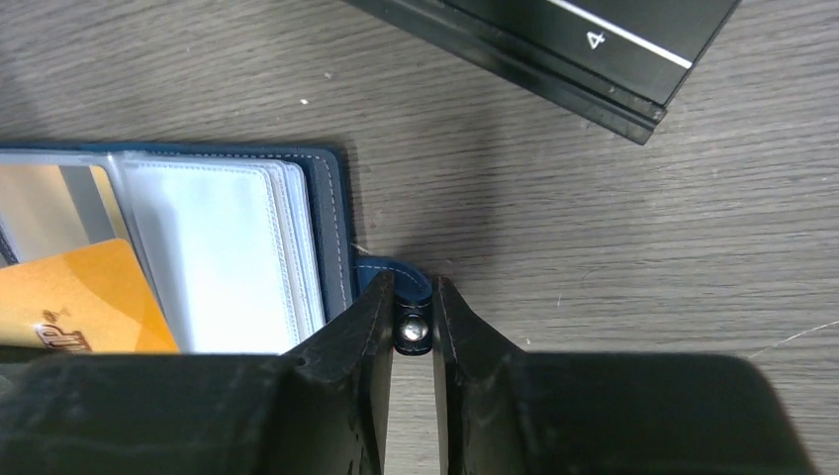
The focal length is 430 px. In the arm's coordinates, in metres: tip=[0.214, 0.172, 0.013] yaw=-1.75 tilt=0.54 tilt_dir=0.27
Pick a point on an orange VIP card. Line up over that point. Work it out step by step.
Orange VIP card: at (79, 307)
Going straight down, the gripper lands at: (413, 287)
Offset right in the picture: about -0.103 m
Offset up in the picture: about -0.001 m
Picture right, in the arm's axes = (cos(yaw), sin(yaw)) = (cos(-1.75), sin(-1.75)) = (-0.178, -0.984)
Picture up, in the arm's axes = (-sin(yaw), cos(yaw)) = (0.984, -0.178)
Move = offset right * picture right + offset up * picture up = -0.103 * (-0.178, -0.984) + (-0.001) * (0.984, -0.178) = (0.017, 0.102) m
Target = tip + move = (0.214, 0.172) + (0.017, 0.102) = (0.231, 0.274) m
Distance to move = sqrt(0.017^2 + 0.102^2) = 0.103 m
Lined up before the move (within 0.02 m)? 0.103 >= 0.02, so no
